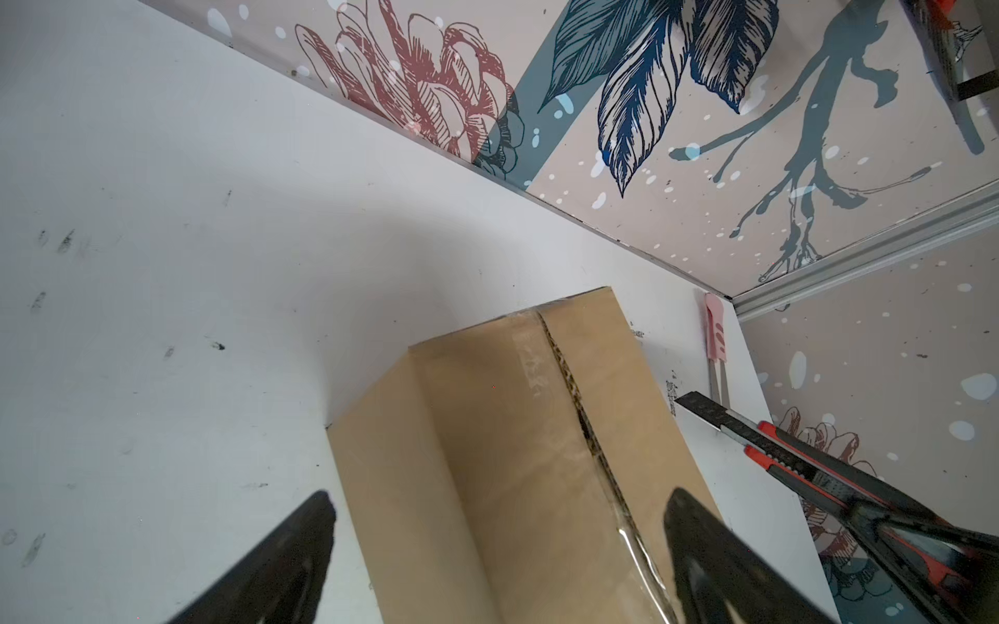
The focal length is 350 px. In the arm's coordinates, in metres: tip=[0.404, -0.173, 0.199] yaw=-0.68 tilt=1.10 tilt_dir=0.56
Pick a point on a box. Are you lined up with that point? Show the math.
Box: pixel (511, 453)
Going straight down, the gripper lands at: (448, 511)
Error right in the picture ≈ 0.023 m
Error up in the picture ≈ 0.017 m
Picture right, in the arm's axes = (cos(yaw), sin(yaw)) = (cos(-0.68), sin(-0.68)) = (0.778, -0.629)
Picture up, in the arm's axes = (-sin(yaw), cos(yaw)) = (0.629, 0.778)
Move = error right × picture right + error up × picture up = 0.023 × (0.778, -0.629) + 0.017 × (0.629, 0.778) = (0.029, -0.001) m
Goal = tip + move = (0.404, -0.173) + (0.029, -0.001) = (0.433, -0.174) m
Distance to move = √(0.029² + (-0.001)²) = 0.029 m
Lined up (within 0.02 m)? 0.029 ≥ 0.02, so no
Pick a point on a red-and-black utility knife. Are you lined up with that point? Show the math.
Red-and-black utility knife: pixel (907, 529)
Going straight down, the gripper lands at: (448, 511)
Error right in the picture ≈ 0.301 m
Error up in the picture ≈ -0.007 m
Picture right, in the arm's axes = (cos(yaw), sin(yaw)) = (cos(-0.68), sin(-0.68)) = (0.778, -0.629)
Picture up, in the arm's axes = (-sin(yaw), cos(yaw)) = (0.629, 0.778)
Move = error right × picture right + error up × picture up = 0.301 × (0.778, -0.629) + (-0.007) × (0.629, 0.778) = (0.230, -0.195) m
Goal = tip + move = (0.404, -0.173) + (0.230, -0.195) = (0.634, -0.368) m
Distance to move = √(0.230² + (-0.195)²) = 0.302 m
Lined up (within 0.02 m)? 0.302 ≥ 0.02, so no
